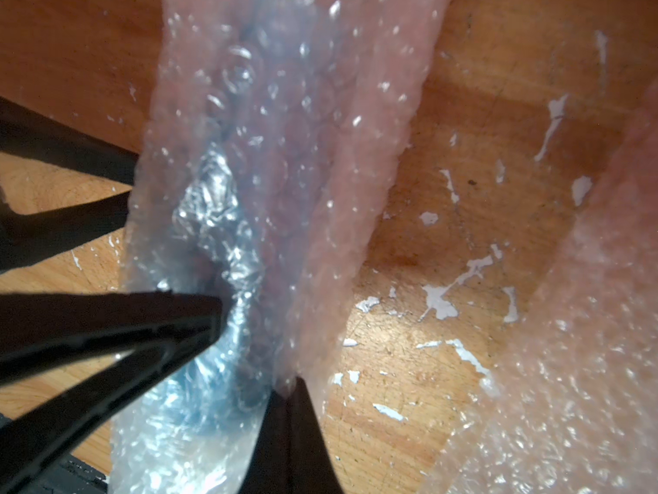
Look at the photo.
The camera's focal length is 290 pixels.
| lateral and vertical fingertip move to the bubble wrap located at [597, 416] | Right: 12.3cm, down: 2.8cm |
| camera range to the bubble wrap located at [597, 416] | 11.8cm |
